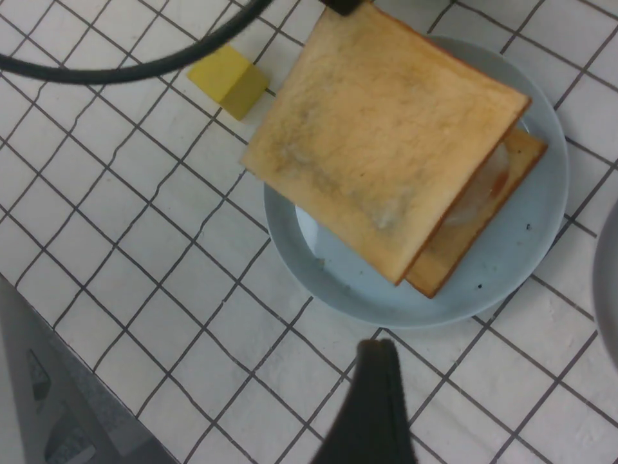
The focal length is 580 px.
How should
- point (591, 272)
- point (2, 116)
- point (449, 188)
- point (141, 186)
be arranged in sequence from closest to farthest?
point (449, 188) → point (591, 272) → point (141, 186) → point (2, 116)

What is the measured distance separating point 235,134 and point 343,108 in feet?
0.399

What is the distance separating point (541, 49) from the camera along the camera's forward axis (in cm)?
37.1

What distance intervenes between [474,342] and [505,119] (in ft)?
0.443

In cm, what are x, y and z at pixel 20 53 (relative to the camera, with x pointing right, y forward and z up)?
(-24.3, 49.9, 15.1)

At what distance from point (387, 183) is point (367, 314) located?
8.8 centimetres

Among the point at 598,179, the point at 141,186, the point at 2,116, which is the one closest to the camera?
the point at 598,179

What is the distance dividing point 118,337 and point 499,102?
0.976 feet

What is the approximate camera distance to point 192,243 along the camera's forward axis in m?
0.416

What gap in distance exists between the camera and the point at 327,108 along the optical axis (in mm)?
330

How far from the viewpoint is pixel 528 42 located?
14.72 inches

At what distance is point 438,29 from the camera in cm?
39.4

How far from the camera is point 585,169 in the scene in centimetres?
34.9

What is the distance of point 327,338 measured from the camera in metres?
0.373

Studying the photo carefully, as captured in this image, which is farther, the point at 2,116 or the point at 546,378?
the point at 2,116

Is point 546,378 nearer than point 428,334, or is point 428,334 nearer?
point 546,378

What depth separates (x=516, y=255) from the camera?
1.140 ft

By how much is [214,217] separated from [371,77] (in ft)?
0.519

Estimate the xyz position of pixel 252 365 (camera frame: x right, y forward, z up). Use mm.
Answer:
(-38, 384, -88)

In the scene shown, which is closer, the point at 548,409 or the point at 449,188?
the point at 449,188

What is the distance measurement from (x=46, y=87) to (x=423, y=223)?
34.8 centimetres

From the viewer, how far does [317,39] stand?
0.332 m

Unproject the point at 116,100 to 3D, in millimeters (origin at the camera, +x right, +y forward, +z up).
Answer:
(-150, 460, 102)
